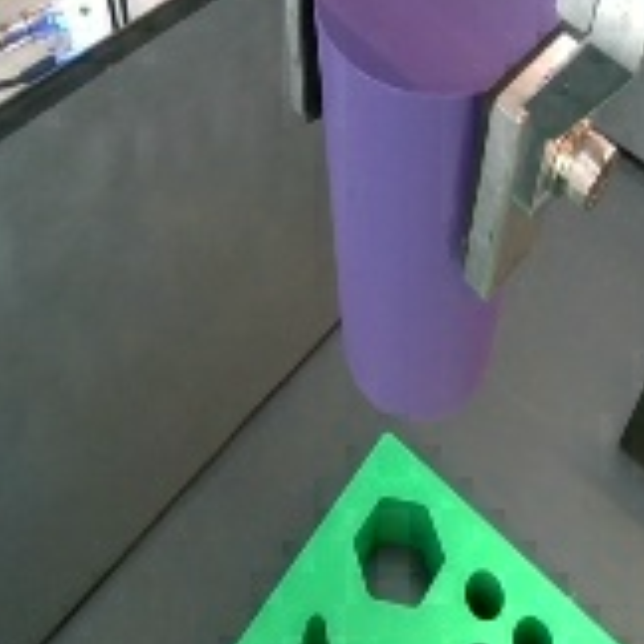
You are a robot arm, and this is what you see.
Operator: What's the depth of the surface at [582, 288] in this frame? A rough figure will do.
Robot: 514 mm
Operator: Need the camera-distance difference: the surface at [256, 574] minus the surface at [419, 161]. A rough figure will do.
Robot: 294 mm
Operator: Distance of the surface at [471, 145] from the lens? A rough figure will do.
Robot: 121 mm
Operator: Distance of the surface at [391, 65] from the lens? A rough figure will do.
Robot: 117 mm
Operator: Which object, the surface at [57, 81] or the surface at [435, 89], has more distance to the camera?
Robot: the surface at [57, 81]
Operator: distance from the surface at [435, 89] to the surface at [582, 288]? A rough figure will do.
Robot: 448 mm
Operator: Compute the norm of the vector from the surface at [419, 161] to the surface at [57, 81]. A rough figure will do.
Robot: 351 mm
